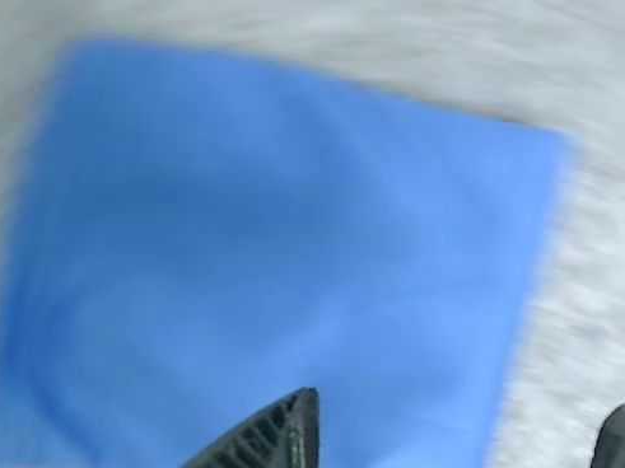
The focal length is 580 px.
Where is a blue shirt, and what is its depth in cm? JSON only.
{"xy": [279, 253], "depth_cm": 22.1}
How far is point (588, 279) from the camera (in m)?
0.215
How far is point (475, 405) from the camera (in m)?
0.222
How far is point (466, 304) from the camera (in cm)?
21.9
